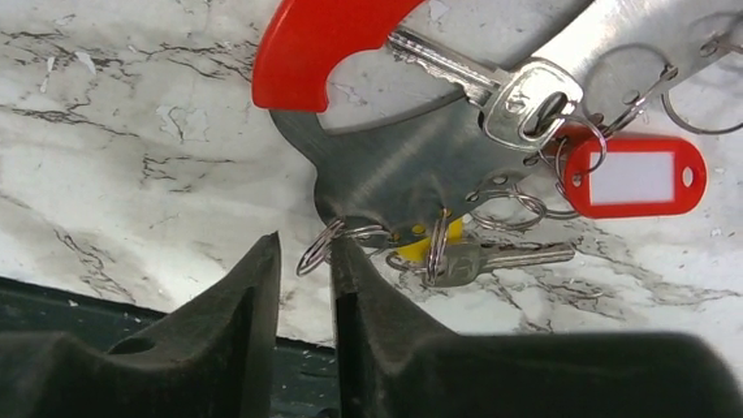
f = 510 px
Of left or right, which half of the picture contains the red tag at (x=652, y=176)? -> right
Is it accurate to tell a viewer of this photo that the red tag at (x=652, y=176) sits on the right side of the silver key at (x=470, y=258)? -> yes
A scanner reads this picture one horizontal line at a time, beginning with the top line. Which of the silver key at (x=470, y=258) or the red tag at (x=652, y=176) does it reach first? -> the red tag
